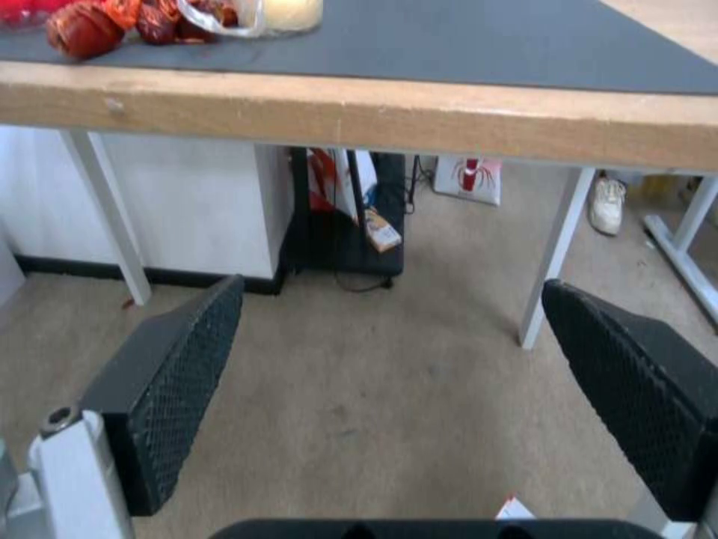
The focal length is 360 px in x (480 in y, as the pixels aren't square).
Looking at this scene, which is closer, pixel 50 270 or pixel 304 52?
pixel 304 52

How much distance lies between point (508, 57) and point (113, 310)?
1248 mm

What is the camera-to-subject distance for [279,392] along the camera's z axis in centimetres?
94.5

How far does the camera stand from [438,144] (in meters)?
0.215

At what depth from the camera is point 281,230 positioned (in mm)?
1203

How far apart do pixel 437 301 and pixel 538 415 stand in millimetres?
384

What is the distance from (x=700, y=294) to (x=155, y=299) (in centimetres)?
175.2

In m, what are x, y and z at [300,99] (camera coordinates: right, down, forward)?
(-0.036, -0.077, 0.217)

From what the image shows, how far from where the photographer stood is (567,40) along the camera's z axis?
0.308 meters

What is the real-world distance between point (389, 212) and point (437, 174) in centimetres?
35.3

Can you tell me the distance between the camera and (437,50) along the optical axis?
0.942ft

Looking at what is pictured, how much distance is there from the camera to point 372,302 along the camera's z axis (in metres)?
1.162

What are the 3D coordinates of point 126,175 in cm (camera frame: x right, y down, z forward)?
(-65.7, -20.2, 101.5)

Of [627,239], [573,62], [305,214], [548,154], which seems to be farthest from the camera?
[627,239]

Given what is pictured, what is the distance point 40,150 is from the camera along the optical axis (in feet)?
3.304

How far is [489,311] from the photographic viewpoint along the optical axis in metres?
1.144

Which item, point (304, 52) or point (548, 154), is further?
point (304, 52)

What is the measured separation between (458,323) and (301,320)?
1.567ft

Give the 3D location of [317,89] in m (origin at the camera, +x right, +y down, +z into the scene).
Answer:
(-0.026, -0.086, 0.228)

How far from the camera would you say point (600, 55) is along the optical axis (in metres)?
0.275

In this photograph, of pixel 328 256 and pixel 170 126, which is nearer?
pixel 170 126

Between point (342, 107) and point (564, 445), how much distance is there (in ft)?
2.941

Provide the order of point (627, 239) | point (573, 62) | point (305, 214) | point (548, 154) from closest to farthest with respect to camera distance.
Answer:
point (548, 154)
point (573, 62)
point (305, 214)
point (627, 239)
